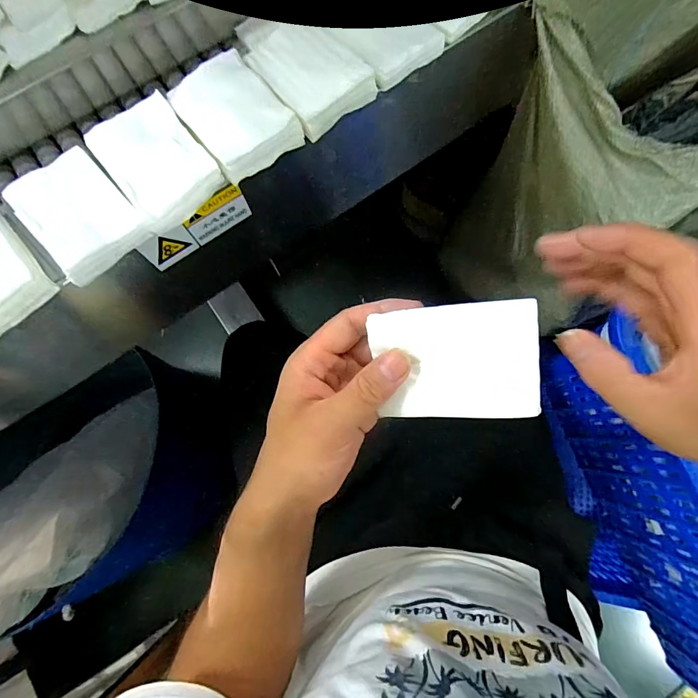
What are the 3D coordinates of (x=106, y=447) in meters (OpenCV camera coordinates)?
(-0.440, 0.178, 0.733)

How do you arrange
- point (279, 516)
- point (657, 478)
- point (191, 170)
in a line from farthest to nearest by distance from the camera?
1. point (657, 478)
2. point (191, 170)
3. point (279, 516)

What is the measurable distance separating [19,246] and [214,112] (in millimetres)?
189

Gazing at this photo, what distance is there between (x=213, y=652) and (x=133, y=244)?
1.063ft

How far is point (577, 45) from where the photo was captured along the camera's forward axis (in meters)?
0.405

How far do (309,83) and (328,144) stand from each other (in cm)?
65.9

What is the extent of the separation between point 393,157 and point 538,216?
49.8cm

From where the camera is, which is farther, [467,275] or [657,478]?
[467,275]

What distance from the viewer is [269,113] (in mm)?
332

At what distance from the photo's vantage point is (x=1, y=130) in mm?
437

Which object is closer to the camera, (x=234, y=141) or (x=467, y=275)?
(x=234, y=141)

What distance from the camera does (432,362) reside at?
0.839 feet

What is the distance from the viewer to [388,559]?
454 mm

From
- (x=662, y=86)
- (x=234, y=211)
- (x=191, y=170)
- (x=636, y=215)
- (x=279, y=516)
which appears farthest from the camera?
(x=662, y=86)

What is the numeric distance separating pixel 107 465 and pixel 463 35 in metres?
0.812

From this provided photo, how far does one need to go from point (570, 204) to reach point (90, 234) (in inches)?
20.98

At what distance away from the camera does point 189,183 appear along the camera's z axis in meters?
0.323

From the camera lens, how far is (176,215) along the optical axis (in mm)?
331

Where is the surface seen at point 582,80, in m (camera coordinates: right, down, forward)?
(0.245, -0.281, 0.424)

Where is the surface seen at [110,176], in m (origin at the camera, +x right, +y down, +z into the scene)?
(-0.192, -0.140, 0.327)

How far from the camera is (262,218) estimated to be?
1033 mm

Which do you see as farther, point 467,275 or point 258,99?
point 467,275

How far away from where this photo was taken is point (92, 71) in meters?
0.449
